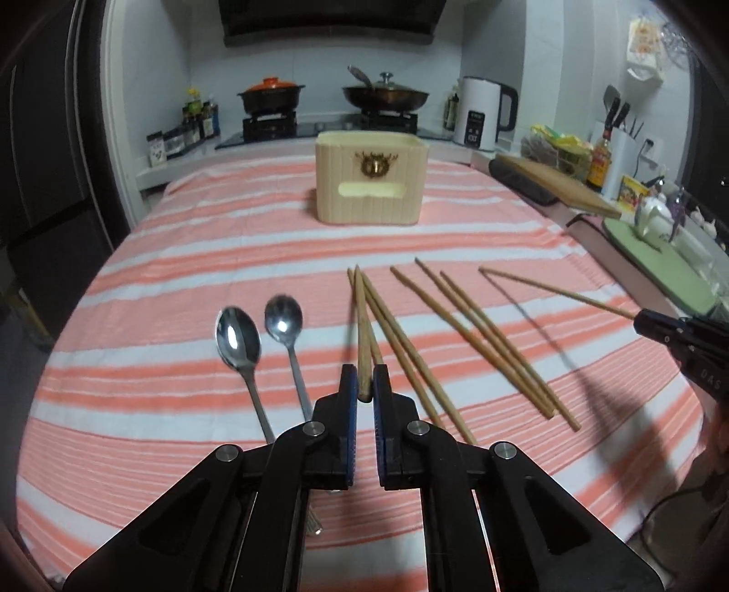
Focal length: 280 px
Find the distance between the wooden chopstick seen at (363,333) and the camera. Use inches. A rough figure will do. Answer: 10 inches
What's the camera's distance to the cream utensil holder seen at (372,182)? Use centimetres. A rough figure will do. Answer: 37 centimetres
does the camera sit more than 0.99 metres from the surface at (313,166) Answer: No
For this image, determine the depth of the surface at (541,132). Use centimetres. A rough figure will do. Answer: 71 centimetres
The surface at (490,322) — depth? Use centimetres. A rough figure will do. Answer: 27 centimetres
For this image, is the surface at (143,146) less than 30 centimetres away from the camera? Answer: No
